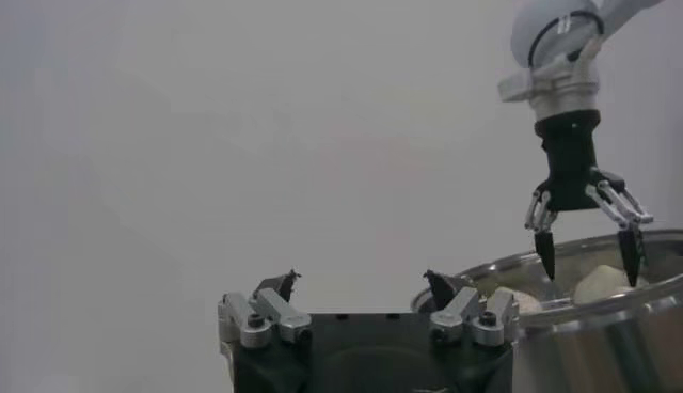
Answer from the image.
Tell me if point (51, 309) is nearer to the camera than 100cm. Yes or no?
Yes.
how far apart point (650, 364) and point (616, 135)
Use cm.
I get 64.6cm.
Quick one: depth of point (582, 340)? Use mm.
The camera is 245mm from point (582, 340).
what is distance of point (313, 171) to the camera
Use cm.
Point (313, 171) sits about 68.9cm away.
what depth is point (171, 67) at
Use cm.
Point (171, 67) sits about 68.7cm away.
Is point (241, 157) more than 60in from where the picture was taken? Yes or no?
No.
